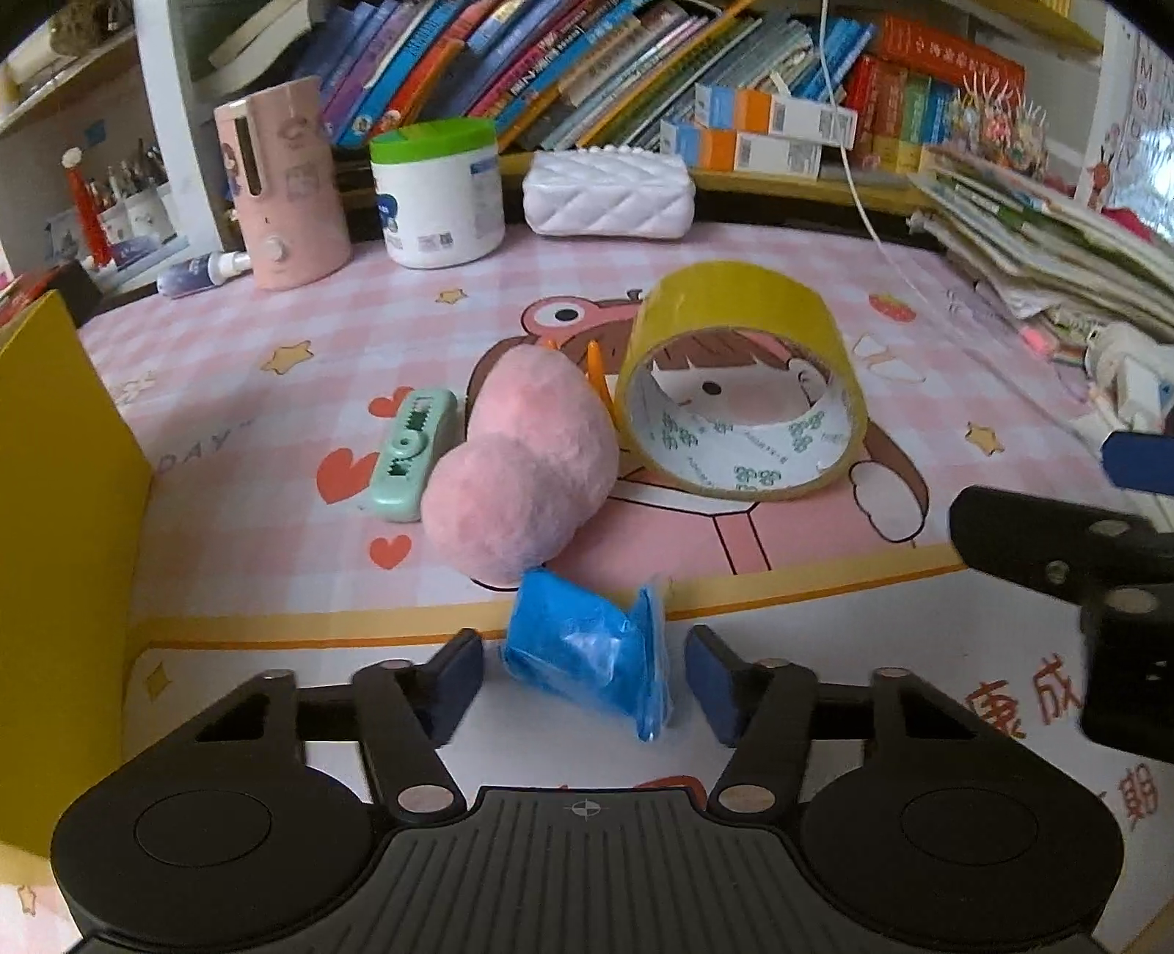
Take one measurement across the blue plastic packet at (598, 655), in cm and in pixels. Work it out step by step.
True span ≈ 4.6 cm
Edges: (504, 641), (667, 666)
Span in the image = √((667 - 504)² + (666 - 641)²) = 165 px
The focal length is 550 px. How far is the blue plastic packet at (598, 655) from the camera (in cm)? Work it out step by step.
Distance from the camera = focal length · true span / span in the image = 550 · 4.6 / 165 = 15.3 cm
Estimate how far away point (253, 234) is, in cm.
31.3
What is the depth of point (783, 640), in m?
0.170
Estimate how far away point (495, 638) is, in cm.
17.2
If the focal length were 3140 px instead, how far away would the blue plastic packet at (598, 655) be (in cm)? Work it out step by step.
Distance from the camera = focal length · true span / span in the image = 3140 · 4.6 / 165 = 87.5 cm
